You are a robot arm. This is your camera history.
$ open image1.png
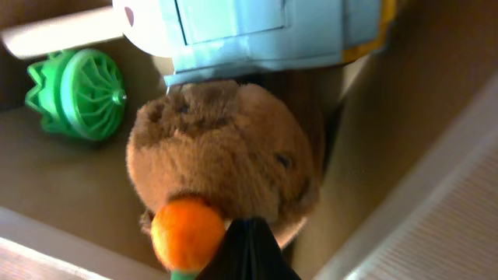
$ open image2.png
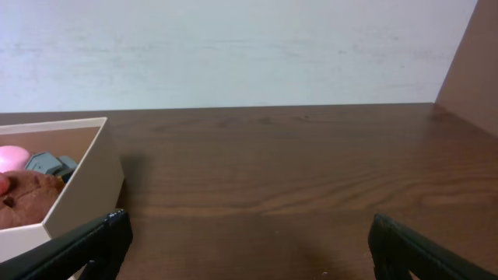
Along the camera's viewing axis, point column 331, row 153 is forty-five centimetres out.
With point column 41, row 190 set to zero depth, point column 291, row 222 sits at nine centimetres.
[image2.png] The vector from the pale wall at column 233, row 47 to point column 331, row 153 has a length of thirty centimetres.
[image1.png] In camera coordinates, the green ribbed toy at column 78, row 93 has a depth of twelve centimetres.
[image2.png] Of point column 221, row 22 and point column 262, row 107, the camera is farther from point column 262, row 107.
